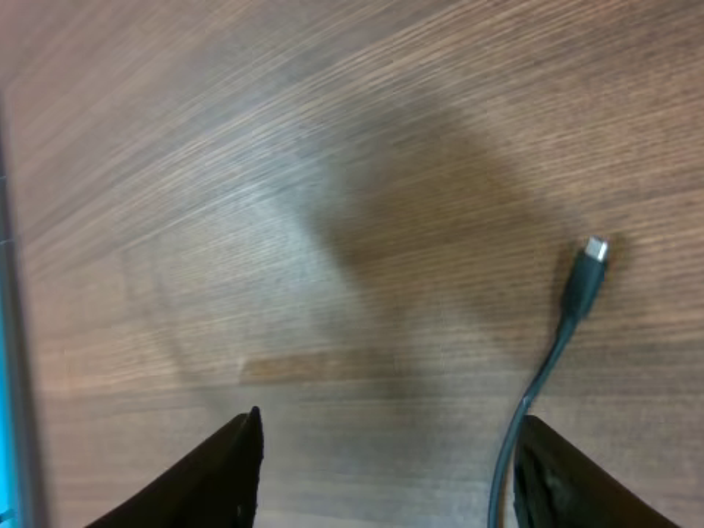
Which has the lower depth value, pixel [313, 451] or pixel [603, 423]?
pixel [603, 423]
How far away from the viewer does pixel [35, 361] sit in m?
0.439
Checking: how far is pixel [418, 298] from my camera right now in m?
0.219
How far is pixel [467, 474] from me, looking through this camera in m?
0.209
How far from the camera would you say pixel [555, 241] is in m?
0.183
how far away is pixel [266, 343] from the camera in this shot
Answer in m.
0.276
